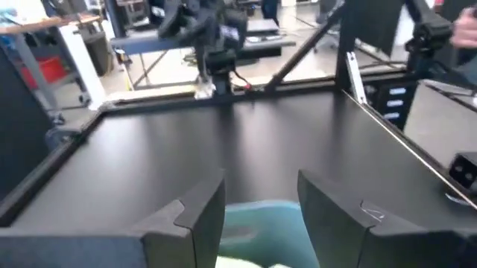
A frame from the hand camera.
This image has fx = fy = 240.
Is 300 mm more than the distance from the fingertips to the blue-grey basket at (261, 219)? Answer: yes
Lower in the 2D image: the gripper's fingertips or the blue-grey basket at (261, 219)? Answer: the blue-grey basket at (261, 219)
